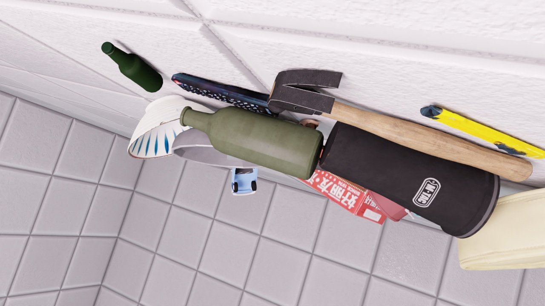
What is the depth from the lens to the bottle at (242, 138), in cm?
55.7
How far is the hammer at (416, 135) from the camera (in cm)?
43.3
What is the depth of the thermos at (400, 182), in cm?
51.8
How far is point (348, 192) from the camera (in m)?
0.854
